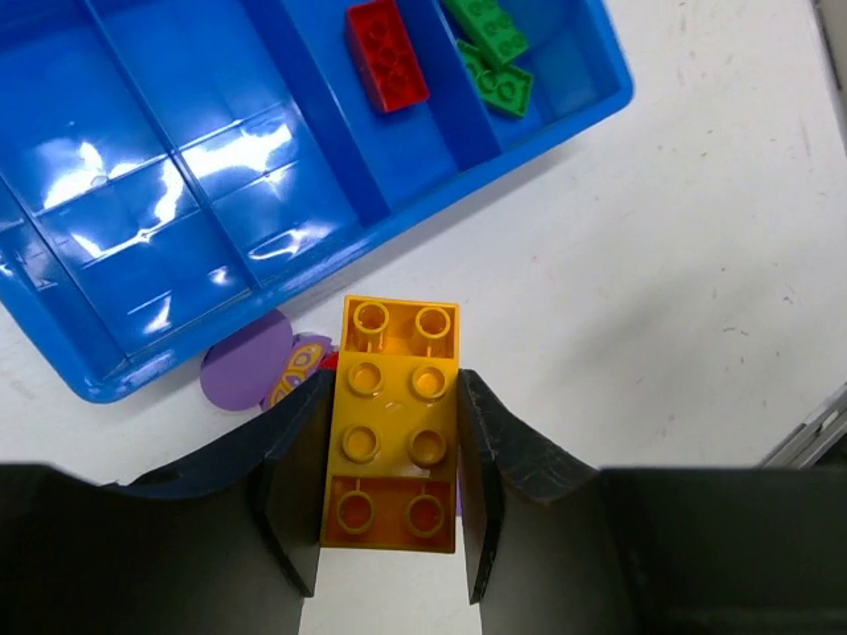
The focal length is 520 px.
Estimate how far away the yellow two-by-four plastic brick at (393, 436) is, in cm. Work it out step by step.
Actual size ≈ 6.2 cm
Endpoints: (387, 547), (401, 300)
Size in pixels = √((401 − 387)² + (547 − 300)²) = 247 px
Depth = focal length × actual size ÷ size in pixels = 520 × 6.2 ÷ 247 = 13.1 cm
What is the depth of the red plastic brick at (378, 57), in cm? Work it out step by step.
Actual size ≈ 3.6 cm
Endpoints: (356, 66), (410, 45)
Size in pixels = √((410 − 356)² + (66 − 45)²) = 58 px
Depth = focal length × actual size ÷ size in pixels = 520 × 3.6 ÷ 58 = 32.3 cm
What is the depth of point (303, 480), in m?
0.101
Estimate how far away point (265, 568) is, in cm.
7.7
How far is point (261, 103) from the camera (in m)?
0.313
